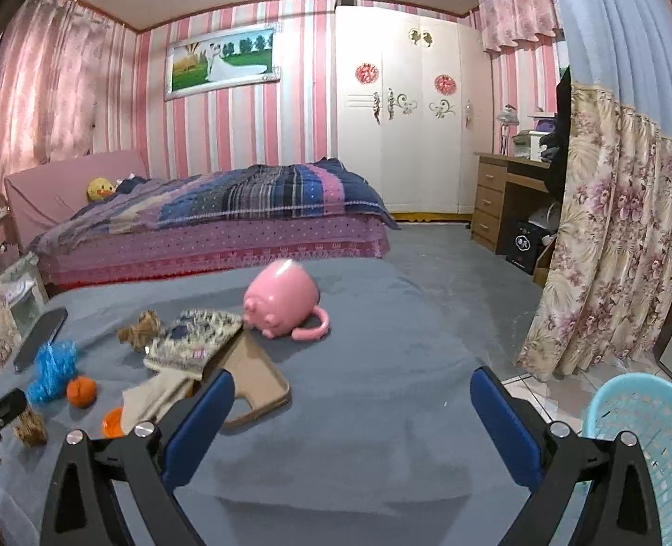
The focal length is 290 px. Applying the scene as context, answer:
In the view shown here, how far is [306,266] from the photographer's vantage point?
0.462 metres

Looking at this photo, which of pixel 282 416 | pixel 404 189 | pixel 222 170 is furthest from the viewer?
pixel 222 170

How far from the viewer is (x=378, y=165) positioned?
8.055ft

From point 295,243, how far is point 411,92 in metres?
1.998

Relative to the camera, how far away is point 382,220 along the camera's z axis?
1.192 meters

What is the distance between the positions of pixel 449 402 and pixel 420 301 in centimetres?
17.4

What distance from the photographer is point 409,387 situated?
0.248 metres

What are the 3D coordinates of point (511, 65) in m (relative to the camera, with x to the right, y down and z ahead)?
(1.622, -2.012, 1.827)

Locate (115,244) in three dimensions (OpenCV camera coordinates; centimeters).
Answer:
(-107.4, -15.1, 109.5)

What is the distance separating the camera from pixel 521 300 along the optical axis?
1321 mm

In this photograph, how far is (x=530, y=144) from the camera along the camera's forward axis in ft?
5.565

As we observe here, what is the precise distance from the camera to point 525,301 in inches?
51.54

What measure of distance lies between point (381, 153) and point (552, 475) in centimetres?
264.7

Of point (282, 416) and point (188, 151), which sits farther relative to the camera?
point (188, 151)

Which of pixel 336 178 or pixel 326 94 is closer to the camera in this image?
pixel 336 178

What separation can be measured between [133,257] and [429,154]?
8.138 feet

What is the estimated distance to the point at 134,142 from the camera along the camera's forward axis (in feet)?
8.295

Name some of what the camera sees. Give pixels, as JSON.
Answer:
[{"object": "basket", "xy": [657, 462]}]
